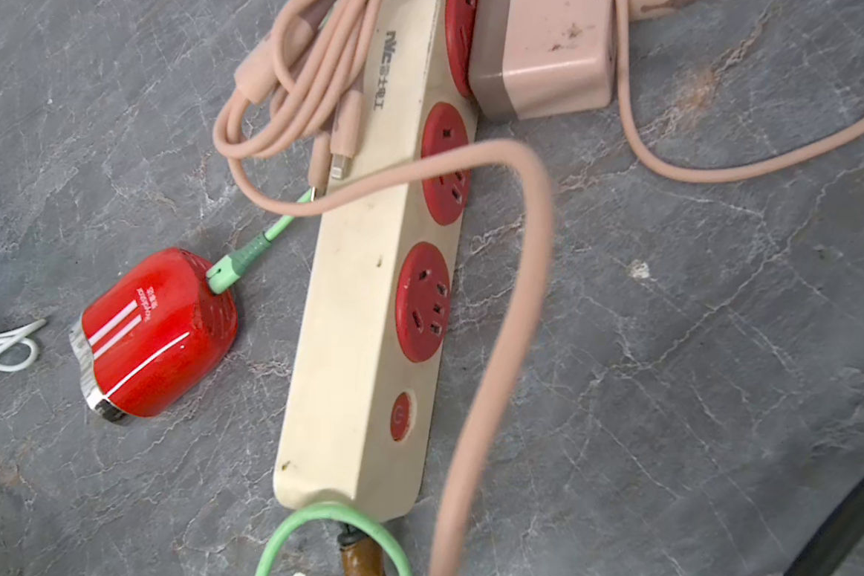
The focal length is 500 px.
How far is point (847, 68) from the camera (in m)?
0.149
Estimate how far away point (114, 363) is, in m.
0.204
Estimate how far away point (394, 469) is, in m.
0.159
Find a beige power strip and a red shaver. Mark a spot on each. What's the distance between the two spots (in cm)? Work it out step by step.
Beige power strip: at (359, 394), depth ≈ 14.3 cm
Red shaver: at (156, 332), depth ≈ 20.2 cm
Gap in the image plane ≈ 9.3 cm
Depth gap = 20.2 − 14.3 = 5.9 cm
Total distance = √(gap in the image plane² + depth gap²) = √(9.3² + 5.9²) = 11.0 cm
